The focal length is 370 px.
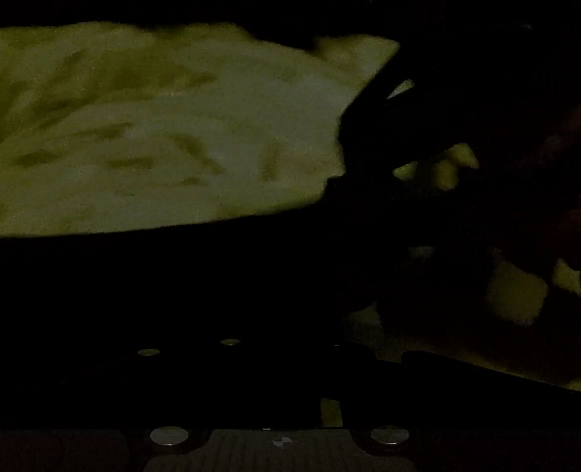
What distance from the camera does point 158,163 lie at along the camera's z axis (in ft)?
1.165

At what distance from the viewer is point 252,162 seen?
36.2 centimetres

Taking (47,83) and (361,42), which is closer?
(47,83)

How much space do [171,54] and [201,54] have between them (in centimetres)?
3.9

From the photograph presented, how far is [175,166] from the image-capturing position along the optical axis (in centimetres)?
35.7

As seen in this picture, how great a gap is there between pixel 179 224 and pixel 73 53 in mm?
279

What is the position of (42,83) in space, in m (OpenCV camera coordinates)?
(-0.284, -0.179, 0.340)

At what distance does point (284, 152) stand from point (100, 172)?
184mm

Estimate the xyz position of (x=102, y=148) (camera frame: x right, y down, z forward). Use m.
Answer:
(-0.195, -0.092, 0.350)

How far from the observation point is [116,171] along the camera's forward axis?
338 millimetres

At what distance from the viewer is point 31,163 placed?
0.317m

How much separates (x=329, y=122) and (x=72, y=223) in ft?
0.884

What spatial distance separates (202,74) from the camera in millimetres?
406

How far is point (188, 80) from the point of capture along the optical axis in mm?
408

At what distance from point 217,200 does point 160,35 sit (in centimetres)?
26.2

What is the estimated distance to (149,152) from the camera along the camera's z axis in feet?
1.185

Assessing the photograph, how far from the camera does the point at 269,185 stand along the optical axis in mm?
356

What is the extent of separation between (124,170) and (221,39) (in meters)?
0.218

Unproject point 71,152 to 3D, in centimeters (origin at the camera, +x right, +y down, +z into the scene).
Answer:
(-22.7, -8.8, 33.6)
